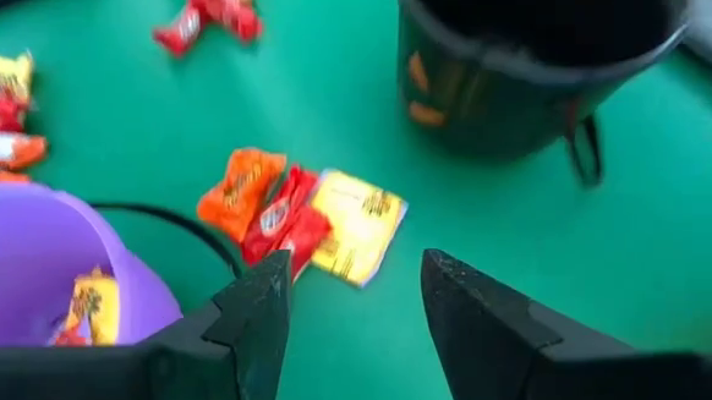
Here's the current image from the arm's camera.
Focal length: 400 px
how much further does the gripper need to advance to be level with the yellow candy packet at pixel column 365, row 211
(in cm) No need to be exact.
=> 21
How far must the end effector move forward until its tips are level with the red sweet at pixel column 267, row 229 in cm? No need to be exact.
=> 19
Lateral offset direction of the yellow candy packet at pixel column 365, row 211 relative to the TCP: left or right?
=> right
how much left or right till im lined up with the red sweet at pixel column 267, row 229
(in cm) No need to be exact. Use signs: + is right.
=> -5
